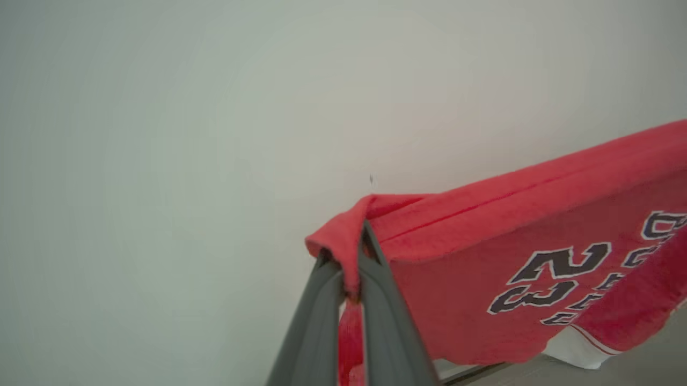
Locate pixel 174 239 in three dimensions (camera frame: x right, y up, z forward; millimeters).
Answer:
(-200, -43, 306)

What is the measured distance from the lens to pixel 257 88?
0.778 ft

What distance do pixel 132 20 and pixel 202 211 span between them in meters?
0.184

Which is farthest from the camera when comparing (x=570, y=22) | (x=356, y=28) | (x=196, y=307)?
(x=196, y=307)

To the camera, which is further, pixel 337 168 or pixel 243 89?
pixel 337 168

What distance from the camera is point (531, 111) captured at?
0.314 m

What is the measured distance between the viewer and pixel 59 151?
0.224 meters

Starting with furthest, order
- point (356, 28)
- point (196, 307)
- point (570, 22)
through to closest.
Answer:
point (196, 307)
point (570, 22)
point (356, 28)

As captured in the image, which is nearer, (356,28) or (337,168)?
(356,28)

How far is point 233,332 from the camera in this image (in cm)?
41.1

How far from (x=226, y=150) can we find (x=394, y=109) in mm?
178

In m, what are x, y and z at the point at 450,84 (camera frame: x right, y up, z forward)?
(0.113, 0.127, 0.275)

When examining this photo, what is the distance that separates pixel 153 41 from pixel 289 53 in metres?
0.109

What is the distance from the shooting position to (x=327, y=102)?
10.12 inches

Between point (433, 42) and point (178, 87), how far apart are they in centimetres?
23.9

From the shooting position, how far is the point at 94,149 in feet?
0.755

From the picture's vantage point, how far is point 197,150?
252 mm

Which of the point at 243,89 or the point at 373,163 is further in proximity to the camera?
the point at 373,163

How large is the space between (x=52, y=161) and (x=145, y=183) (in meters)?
0.078

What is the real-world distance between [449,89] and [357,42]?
11.2cm

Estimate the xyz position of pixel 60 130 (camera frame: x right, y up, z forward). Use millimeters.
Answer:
(-249, 65, 217)

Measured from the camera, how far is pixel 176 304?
360 mm

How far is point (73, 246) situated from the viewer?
0.275 metres
